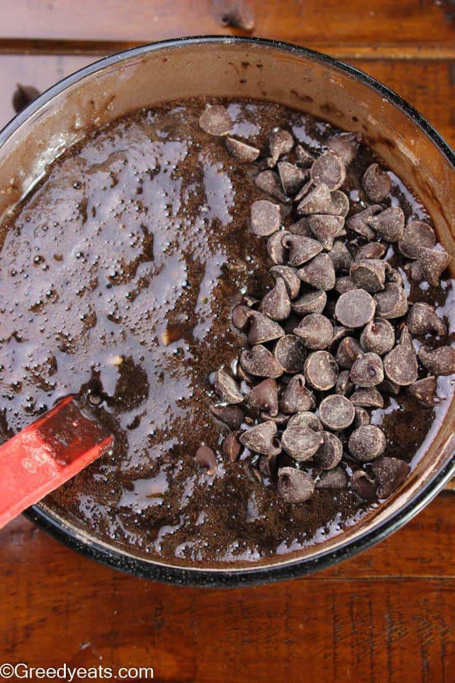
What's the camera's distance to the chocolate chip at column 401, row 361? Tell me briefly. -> Looks like 27.1 cm.
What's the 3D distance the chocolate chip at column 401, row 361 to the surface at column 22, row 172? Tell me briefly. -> My estimate is 11.6 cm.
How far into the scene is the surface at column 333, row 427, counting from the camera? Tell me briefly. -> Depth: 26.9 cm.
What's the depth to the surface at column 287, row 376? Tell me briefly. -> 27.8 cm or so.
